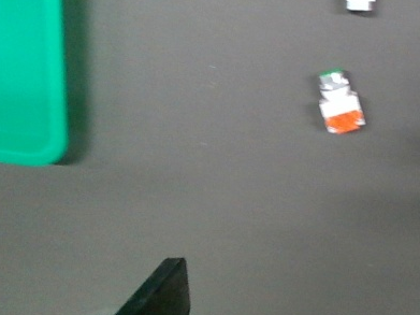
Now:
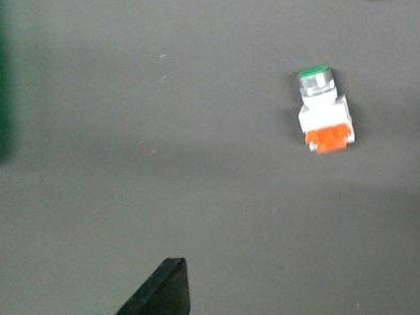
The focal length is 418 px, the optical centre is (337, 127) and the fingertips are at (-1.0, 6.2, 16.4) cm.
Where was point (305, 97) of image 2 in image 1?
[324, 91]
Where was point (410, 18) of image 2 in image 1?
[401, 29]
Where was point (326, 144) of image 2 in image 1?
[342, 127]
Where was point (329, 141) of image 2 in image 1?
[344, 124]
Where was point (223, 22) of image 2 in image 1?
[260, 38]
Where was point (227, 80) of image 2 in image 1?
[263, 82]
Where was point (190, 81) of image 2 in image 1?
[234, 85]
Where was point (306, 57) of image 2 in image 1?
[324, 62]
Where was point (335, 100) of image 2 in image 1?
[348, 92]
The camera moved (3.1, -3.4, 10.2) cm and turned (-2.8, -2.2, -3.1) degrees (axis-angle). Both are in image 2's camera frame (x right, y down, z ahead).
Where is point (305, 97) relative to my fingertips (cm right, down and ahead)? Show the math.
Same point in image 1: (324, 91)
Lens distortion: small
With the camera's turn undone = (324, 91) rotated by (2.8, 2.2, 3.1) degrees = (343, 70)
Parallax in x = 343 - 305 = 38 px
Pixels from centre = 343 - 337 = 6 px
Depth = (focal length * move right - pixels from centre * move ahead) / parallax = (418 * 3.1 - 6 * 10.2) / 38 = (1295.8 - 61.2) / 38 = 1234.6 / 38 = 32.5 cm
Right of the camera = (x - centre x) * depth / focal length = (305 - 337) * 32.5 / 418 = -2.5 cm
Down from the camera = (y - centre y) * depth / focal length = (97 - 127) * 32.5 / 418 = -2.3 cm
Offset = (right, down, depth) - fingertips = (-2.5, -2.3, 32.5) - (-1.0, 6.2, 16.4) = (-1.5, -8.5, 16.1) cm
Is that point where the fingertips would close? no
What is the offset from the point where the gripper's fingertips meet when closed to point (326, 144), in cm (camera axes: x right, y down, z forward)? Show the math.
Same point in image 1: (342, 127)
Lens distortion: small
With the camera's turn undone = (342, 127) rotated by (2.8, 2.2, 3.1) degrees = (359, 107)
Parallax in y = 107 - 144 = -37 px
Pixels from centre = 107 - 127 = -20 px
Depth = (focal length * move down - pixels from centre * move ahead) / parallax = (418 * (-3.4) - (-20) * 10.2) / (-37) = (-1421.2 - (-204)) / (-37) = -1217.2 / (-37) = 32.9 cm
Right of the camera = (x - centre x) * depth / focal length = (326 - 337) * 32.9 / 418 = -0.9 cm
Down from the camera = (y - centre y) * depth / focal length = (144 - 127) * 32.9 / 418 = 1.3 cm
Offset = (right, down, depth) - fingertips = (-0.9, 1.3, 32.9) - (-1.0, 6.2, 16.4) = (0.1, -4.9, 16.5) cm
Is that point where the fingertips would close? no
